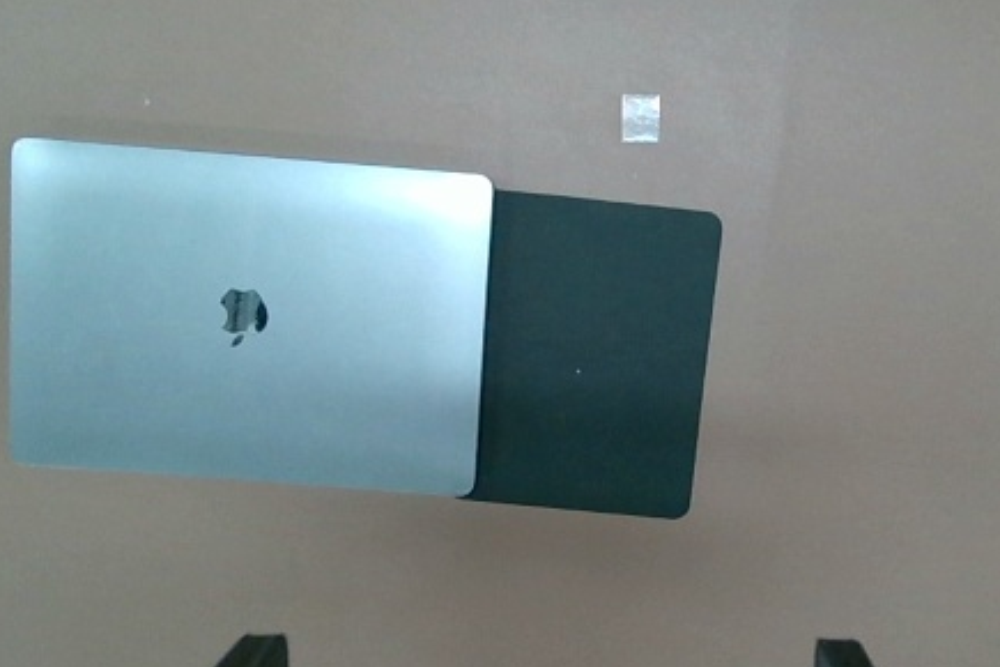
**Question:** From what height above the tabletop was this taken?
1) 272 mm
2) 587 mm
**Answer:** 2

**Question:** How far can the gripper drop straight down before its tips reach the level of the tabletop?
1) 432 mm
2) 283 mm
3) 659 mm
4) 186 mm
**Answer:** 1

